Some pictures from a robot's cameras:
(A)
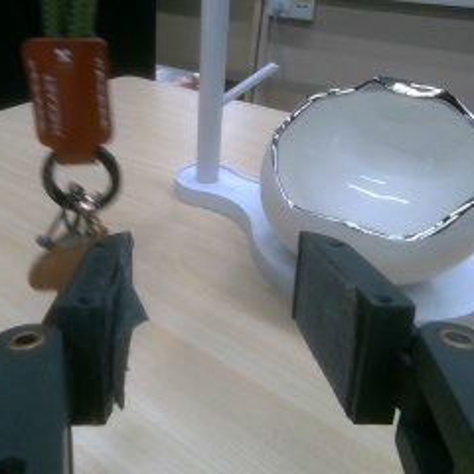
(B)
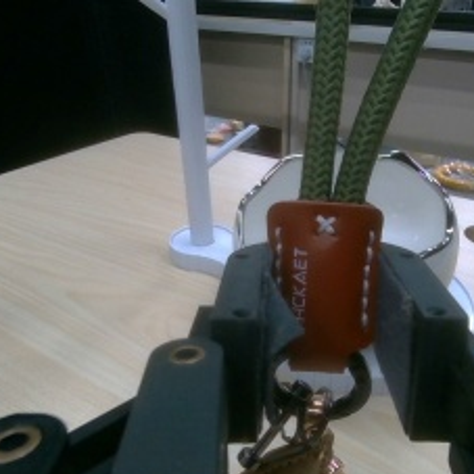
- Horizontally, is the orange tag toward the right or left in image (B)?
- Right.
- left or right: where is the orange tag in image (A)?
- Left.
